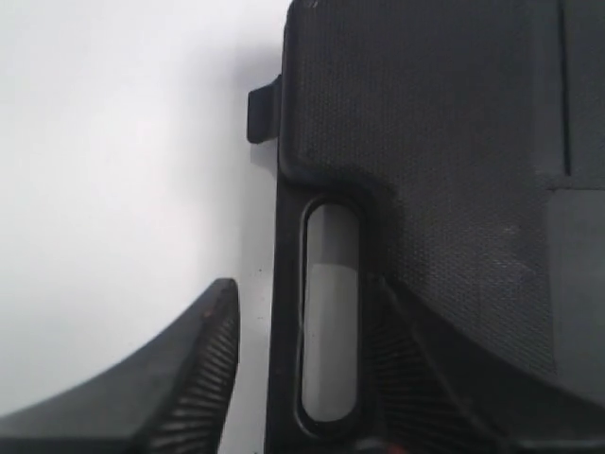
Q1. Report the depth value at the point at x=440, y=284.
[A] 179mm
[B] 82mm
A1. A

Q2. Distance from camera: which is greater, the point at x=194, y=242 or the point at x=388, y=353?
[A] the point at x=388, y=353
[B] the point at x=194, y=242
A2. B

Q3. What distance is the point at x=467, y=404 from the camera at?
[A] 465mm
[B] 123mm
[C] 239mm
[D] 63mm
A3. D

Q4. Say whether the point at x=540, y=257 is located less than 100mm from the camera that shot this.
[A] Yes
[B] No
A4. B

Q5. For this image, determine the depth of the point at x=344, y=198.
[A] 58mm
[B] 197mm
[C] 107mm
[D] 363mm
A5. B

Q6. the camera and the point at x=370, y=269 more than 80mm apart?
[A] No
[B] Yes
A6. B

